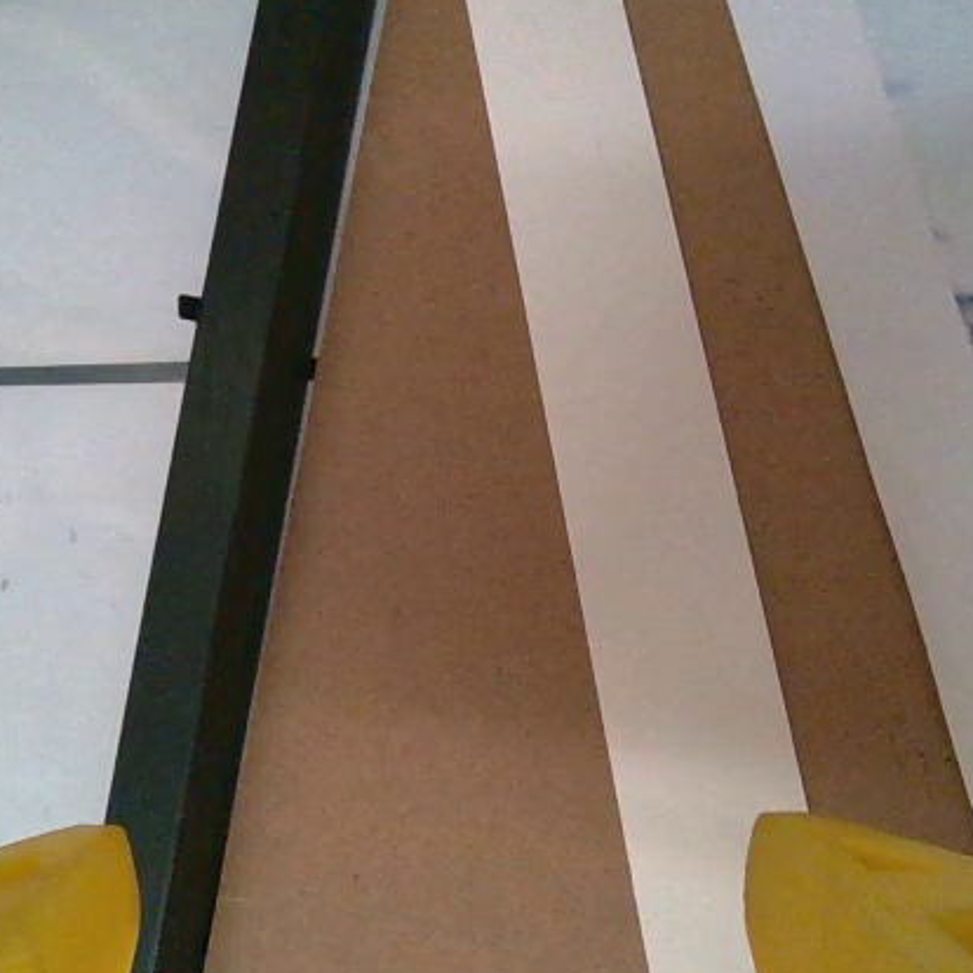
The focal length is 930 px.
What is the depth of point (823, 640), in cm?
12.6
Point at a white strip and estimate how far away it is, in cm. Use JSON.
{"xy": [652, 544], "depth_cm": 13.6}
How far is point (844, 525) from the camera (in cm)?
12.7
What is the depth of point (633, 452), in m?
0.139
